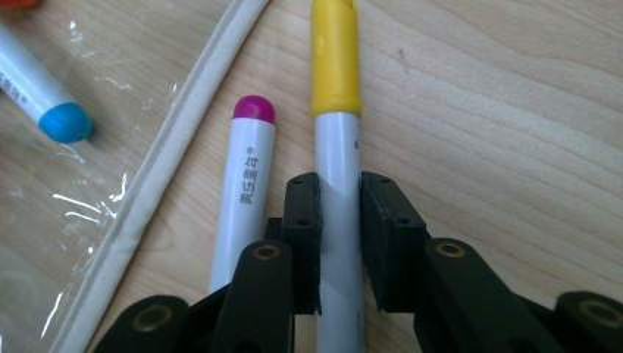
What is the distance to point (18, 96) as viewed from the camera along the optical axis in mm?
109

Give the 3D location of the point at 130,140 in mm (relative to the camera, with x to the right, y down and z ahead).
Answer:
(-70, -14, 123)

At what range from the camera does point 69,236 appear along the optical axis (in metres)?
0.121

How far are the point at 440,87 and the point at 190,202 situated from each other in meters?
0.099

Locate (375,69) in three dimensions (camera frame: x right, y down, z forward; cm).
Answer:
(2.3, -3.9, 11.6)

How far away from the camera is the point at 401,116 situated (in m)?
0.113

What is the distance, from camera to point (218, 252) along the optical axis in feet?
0.334

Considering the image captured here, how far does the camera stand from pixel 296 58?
0.393 ft

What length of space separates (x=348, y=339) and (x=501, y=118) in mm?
88

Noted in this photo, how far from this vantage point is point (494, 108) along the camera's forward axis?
0.110 meters

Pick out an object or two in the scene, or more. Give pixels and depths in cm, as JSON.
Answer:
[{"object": "yellow-capped marker", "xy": [335, 66], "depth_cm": 9.1}, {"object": "blue-capped marker", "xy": [44, 96], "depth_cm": 10.9}, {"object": "magenta-capped marker", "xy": [250, 169], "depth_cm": 10.3}]

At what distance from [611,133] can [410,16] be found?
78 mm

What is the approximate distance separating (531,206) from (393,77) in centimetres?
6.4

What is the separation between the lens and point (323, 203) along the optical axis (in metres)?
0.085

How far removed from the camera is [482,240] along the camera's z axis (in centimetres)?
10.6
